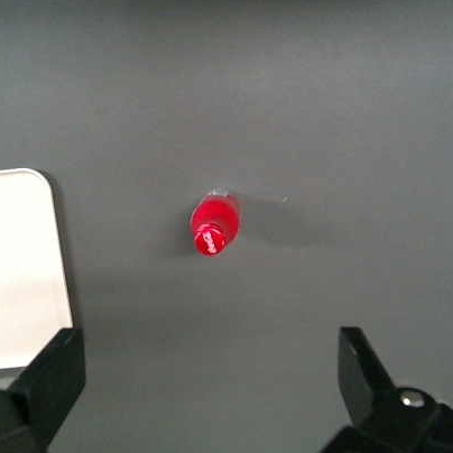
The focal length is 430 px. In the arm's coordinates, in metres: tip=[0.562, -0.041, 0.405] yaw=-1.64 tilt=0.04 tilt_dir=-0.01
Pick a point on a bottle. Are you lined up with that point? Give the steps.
Bottle: pixel (218, 213)
Where the gripper would land: (226, 215)
Error right in the image ≈ -0.008 m
Error up in the image ≈ 0.002 m
Image right, in the arm's axes = (cos(yaw), sin(yaw)) = (cos(-1.64), sin(-1.64)) = (-0.069, -0.998)
Image up, in the arm's axes = (-sin(yaw), cos(yaw)) = (0.998, -0.069)
Move = error right × image right + error up × image up = -0.008 × (-0.069, -0.998) + 0.002 × (0.998, -0.069) = (0.003, 0.008) m
Target = tip + move = (0.562, -0.041) + (0.003, 0.008) = (0.565, -0.033) m
Distance to move = √(0.003² + 0.008²) = 0.009 m
Lined up (within 0.02 m)? 0.009 < 0.02, so yes
